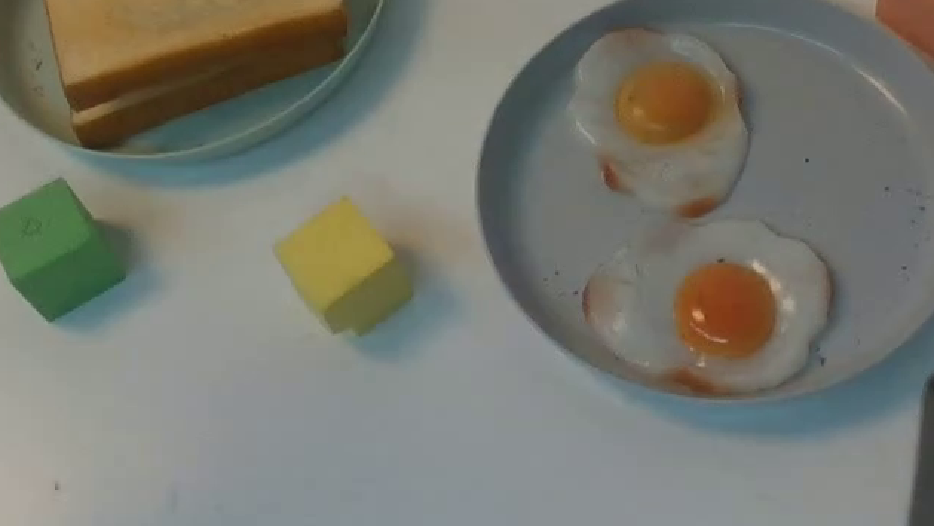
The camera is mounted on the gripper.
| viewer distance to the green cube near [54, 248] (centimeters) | 52 |
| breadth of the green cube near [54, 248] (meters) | 0.04 |
